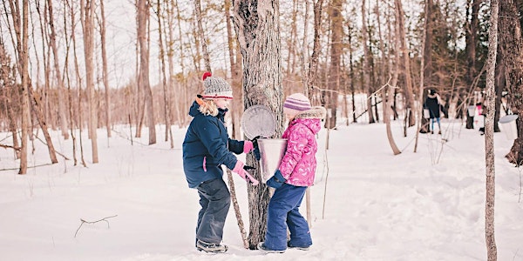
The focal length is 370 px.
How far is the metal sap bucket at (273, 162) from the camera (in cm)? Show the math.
Endpoints: (265, 138), (265, 183)
Actual span ≈ 40.6 cm
Apparent span = 183 − 138 = 45 px
Depth = focal length × actual span / apparent span = 370 × 40.6 / 45 = 333.8 cm
